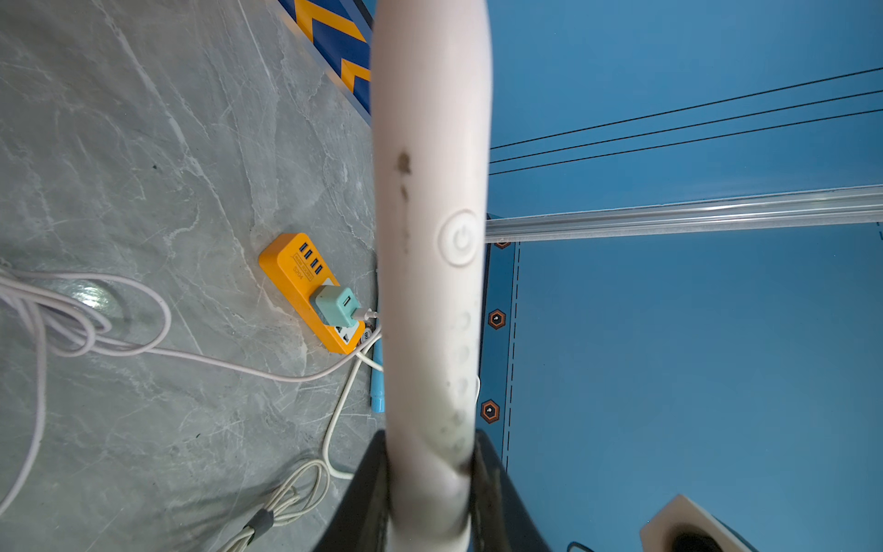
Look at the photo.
Prompt: Which side of the round button @ x=461, y=231, left or right, should a spoon go if it must sit between the round button @ x=461, y=231 and the orange power strip in the picture?
Response: Left

Prompt: From the camera's view, a person staring at the round button @ x=461, y=231 hears 'look at the orange power strip'. Which way do they turn, left or right?
Response: Left

Prompt: Suppose the teal plug and the round button @ x=461, y=231 traded containers that were each made to measure. Which would end up not fitting, the round button @ x=461, y=231 or the teal plug?
Response: The teal plug

Prompt: Scanned at equal distance, which of the teal plug or the round button @ x=461, y=231 would fill fewer pixels of a time-of-flight sensor's image?
Response: The round button

Prompt: Moving straight from the camera at a steady speed, which of the round button @ x=461, y=231 or the orange power strip would be reached sooner?
Response: The round button

